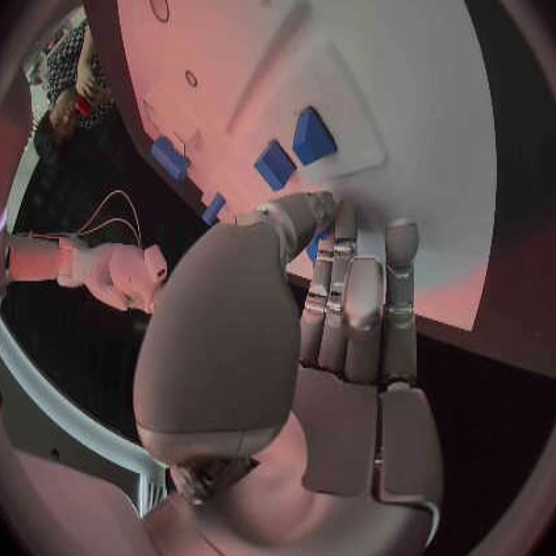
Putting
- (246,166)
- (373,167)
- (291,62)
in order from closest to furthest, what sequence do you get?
(291,62)
(373,167)
(246,166)

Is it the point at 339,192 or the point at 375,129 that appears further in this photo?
the point at 339,192

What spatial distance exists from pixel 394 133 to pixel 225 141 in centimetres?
13.7

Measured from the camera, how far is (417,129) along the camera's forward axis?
49 millimetres

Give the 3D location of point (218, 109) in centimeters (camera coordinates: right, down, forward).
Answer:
(-4.4, -9.6, 10.2)

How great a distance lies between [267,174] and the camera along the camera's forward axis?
0.336ft

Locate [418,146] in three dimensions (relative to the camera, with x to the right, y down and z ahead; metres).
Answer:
(0.061, -0.045, 0.054)

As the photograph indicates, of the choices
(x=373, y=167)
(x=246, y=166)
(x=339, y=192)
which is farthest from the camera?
(x=246, y=166)

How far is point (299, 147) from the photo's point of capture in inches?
2.76

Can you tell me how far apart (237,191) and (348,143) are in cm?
16.4

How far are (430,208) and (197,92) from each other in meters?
0.167

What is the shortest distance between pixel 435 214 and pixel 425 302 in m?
0.105

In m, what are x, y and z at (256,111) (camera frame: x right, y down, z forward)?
(-0.013, -0.081, 0.090)

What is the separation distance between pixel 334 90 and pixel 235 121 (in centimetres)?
8.2

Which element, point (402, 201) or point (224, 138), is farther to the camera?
point (224, 138)

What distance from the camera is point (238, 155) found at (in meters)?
0.145

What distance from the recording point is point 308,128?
0.067 m

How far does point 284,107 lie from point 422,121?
66 millimetres

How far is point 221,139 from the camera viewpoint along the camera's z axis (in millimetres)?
141

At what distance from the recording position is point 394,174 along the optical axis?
7.2 cm

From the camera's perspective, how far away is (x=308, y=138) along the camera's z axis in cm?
6.7

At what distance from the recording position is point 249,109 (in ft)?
0.304

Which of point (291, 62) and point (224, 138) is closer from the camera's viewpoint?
point (291, 62)
